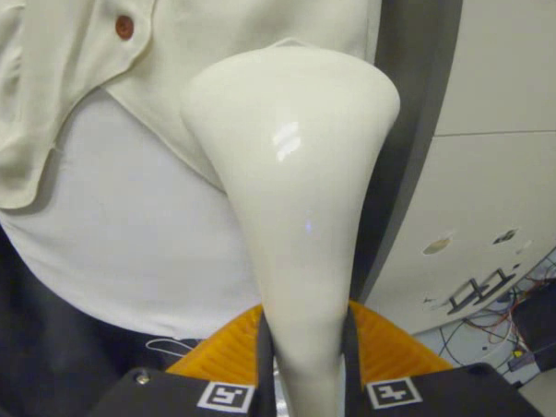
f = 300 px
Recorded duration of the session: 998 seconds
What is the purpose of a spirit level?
A spirit level is used to check whether a surface is horizontal or vertical.
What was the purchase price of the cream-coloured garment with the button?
The price of the garment cannot be determined from the photo.
Give me the direct distance from the point located at (291,155) to the grey-and-white cabinet located at (526,146). (in millimeters) Roughly is fine.
roughly 235 millimetres
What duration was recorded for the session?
998 seconds.
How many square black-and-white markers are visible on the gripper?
Two markers.
Quick one: the grey-and-white cabinet located at (526,146) or the point located at (291,155), which is farther out from the camera?
the grey-and-white cabinet
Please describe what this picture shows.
A glossy white object with a flared end is held between the orange fingers of a gripper, in front of a person wearing a cream garment over a white one, with pale panels and some cables to the right.
